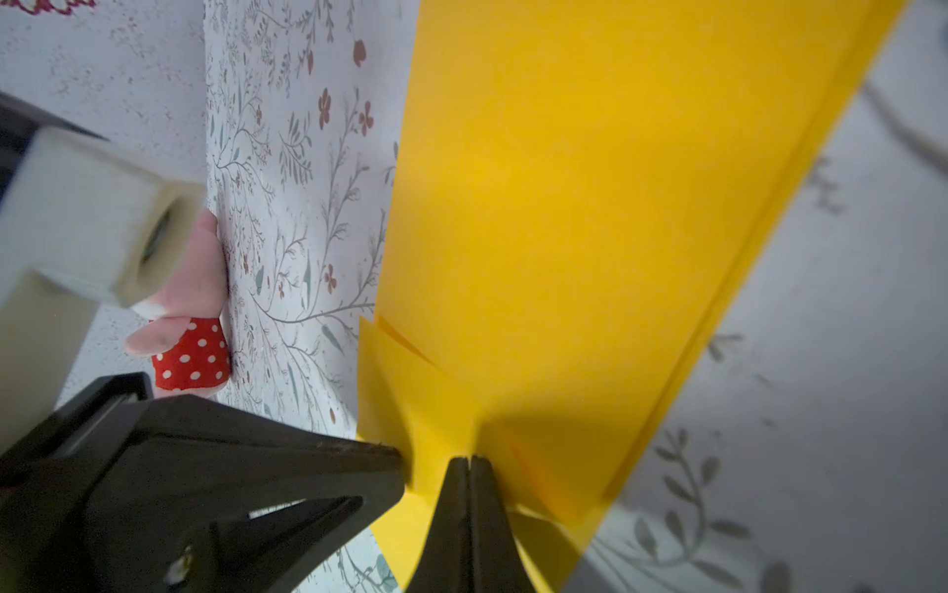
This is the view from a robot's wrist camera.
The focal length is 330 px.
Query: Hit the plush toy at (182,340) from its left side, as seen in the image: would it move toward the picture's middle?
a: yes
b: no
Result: a
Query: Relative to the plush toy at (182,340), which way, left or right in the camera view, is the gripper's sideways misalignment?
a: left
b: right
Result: b
